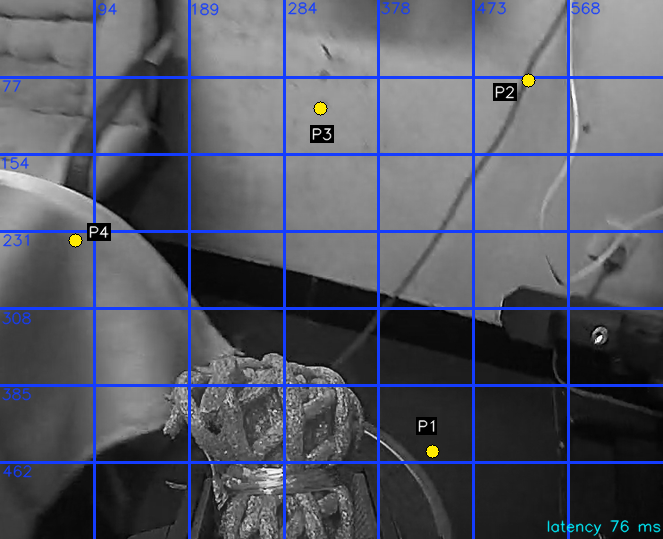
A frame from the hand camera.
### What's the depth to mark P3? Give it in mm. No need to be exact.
That's 970 millimetres.

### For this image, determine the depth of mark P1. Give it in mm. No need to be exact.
Mark P1 sits about 1055 millimetres away.

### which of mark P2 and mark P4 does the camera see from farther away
That would be mark P2.

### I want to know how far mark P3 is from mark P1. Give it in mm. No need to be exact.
About 696 millimetres apart.

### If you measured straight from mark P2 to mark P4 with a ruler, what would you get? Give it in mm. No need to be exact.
Around 841 millimetres, point to point.

